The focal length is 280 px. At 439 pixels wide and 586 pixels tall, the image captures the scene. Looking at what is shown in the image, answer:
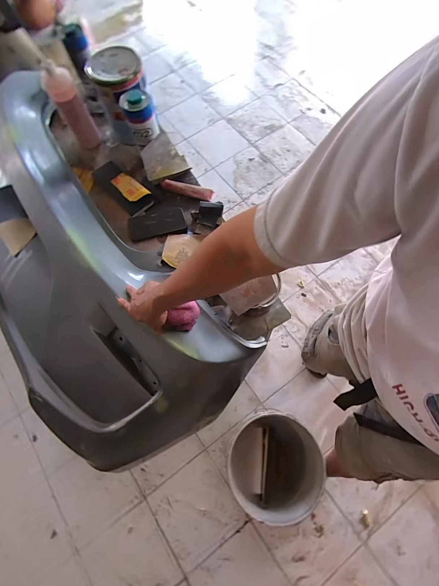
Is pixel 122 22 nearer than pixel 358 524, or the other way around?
pixel 358 524

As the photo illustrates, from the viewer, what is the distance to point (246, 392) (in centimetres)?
125.8

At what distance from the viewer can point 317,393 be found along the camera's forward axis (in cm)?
124.3

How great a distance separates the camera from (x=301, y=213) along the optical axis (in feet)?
0.778

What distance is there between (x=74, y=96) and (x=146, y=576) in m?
1.635

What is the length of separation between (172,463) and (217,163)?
5.191 feet

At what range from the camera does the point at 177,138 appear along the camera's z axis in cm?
176.8

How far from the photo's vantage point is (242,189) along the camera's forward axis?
1639 millimetres

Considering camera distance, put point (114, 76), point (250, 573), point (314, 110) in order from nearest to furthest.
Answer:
1. point (114, 76)
2. point (250, 573)
3. point (314, 110)

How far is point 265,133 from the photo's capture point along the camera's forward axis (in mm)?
1767

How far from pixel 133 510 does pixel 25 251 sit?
1.044 metres

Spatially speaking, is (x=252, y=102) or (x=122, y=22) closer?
(x=252, y=102)

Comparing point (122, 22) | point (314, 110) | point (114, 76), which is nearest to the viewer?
point (114, 76)

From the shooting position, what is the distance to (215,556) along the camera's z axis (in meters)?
1.056

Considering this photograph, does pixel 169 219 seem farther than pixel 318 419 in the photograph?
No

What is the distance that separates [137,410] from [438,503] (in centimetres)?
123.0

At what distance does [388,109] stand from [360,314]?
41.8 centimetres

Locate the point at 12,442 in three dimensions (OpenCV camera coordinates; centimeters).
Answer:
(-89.0, 64.2, 121.8)

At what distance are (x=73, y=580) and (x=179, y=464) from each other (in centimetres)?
52.4

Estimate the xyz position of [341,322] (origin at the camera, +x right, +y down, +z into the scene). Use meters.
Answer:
(0.240, 0.059, 0.559)

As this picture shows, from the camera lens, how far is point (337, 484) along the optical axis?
1.127 metres

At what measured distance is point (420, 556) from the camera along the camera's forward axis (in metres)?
1.026

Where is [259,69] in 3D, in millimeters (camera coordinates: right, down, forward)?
(275, -1551, 1970)
